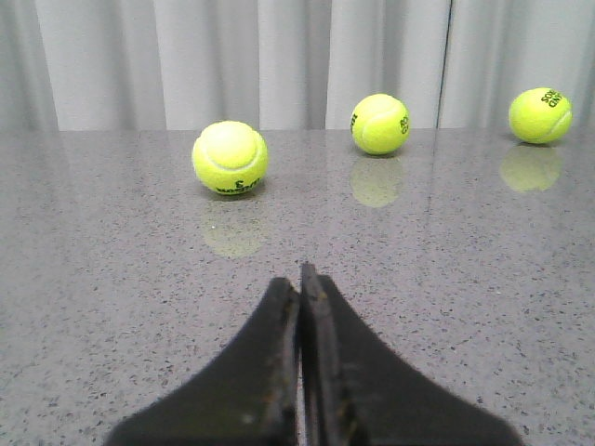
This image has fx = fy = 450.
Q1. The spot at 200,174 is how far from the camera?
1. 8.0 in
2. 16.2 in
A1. 2

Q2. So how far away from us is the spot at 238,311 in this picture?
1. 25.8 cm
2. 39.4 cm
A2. 1

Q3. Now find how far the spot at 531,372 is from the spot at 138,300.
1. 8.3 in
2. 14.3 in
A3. 1

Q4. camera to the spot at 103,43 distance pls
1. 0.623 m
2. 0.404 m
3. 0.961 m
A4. 1

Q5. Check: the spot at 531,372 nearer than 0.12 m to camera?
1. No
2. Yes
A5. 1

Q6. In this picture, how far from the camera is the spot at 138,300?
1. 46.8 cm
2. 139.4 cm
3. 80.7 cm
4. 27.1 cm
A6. 4

